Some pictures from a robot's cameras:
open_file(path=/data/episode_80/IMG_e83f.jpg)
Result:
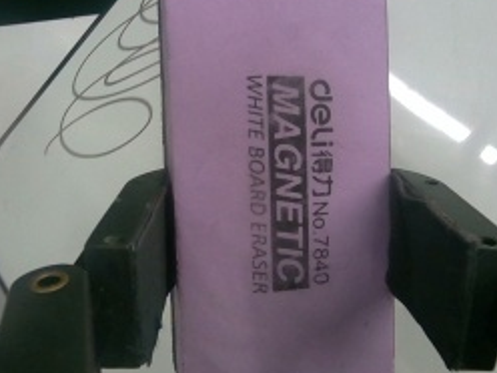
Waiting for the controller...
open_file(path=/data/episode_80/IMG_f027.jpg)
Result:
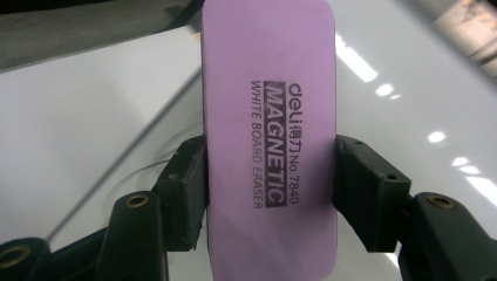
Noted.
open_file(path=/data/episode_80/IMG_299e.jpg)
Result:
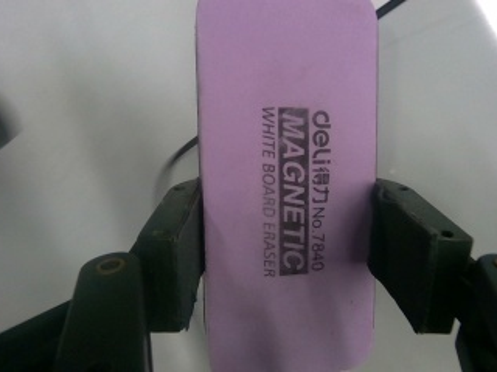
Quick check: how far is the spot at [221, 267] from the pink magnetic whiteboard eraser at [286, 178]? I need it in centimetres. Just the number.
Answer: 2.9
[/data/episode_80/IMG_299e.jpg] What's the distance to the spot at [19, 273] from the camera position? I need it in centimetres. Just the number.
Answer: 16.3
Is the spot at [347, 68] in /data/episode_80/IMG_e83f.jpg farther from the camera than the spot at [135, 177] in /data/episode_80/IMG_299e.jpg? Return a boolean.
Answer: False
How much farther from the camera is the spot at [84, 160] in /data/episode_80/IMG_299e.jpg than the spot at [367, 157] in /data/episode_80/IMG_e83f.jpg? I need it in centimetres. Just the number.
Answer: 9.5
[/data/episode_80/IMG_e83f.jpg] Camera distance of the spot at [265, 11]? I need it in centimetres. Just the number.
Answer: 8.5
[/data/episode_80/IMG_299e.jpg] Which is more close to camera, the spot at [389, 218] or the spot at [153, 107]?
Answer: spot at [389, 218]
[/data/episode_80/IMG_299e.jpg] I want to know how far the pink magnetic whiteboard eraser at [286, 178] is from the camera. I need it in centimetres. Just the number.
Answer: 8.8
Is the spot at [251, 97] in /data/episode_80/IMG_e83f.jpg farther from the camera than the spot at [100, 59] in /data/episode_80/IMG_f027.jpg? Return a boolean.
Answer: False
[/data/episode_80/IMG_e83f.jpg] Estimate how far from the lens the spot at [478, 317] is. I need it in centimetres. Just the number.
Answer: 7.2
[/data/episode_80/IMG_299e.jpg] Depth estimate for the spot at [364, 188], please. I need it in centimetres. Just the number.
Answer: 9.1
